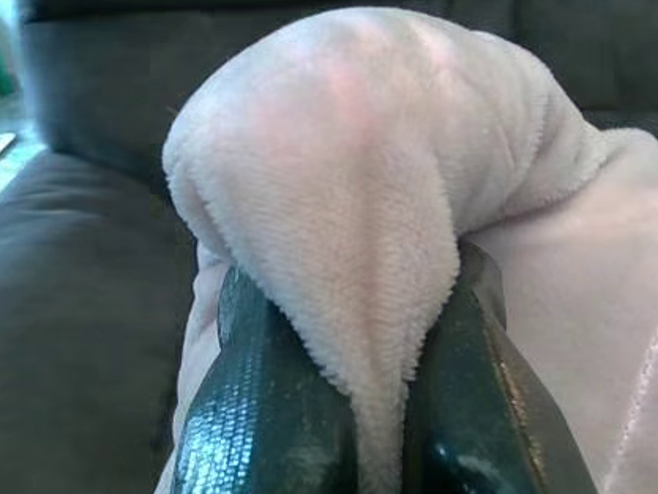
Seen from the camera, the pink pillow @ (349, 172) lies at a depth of 6.4 centimeters.
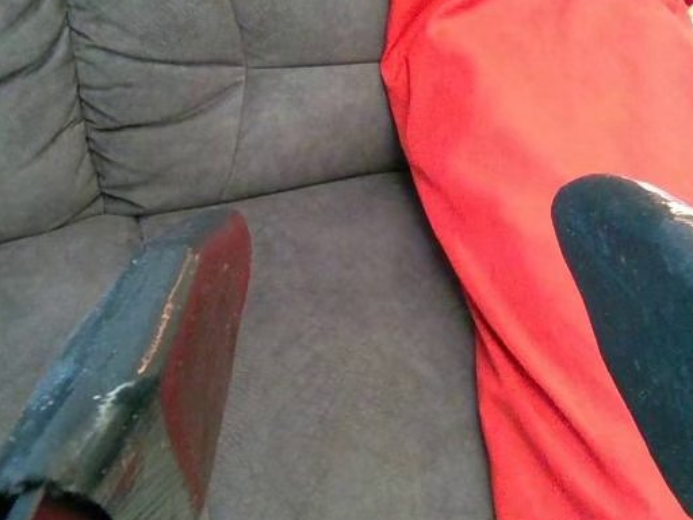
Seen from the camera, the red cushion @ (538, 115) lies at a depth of 45.7 centimeters.
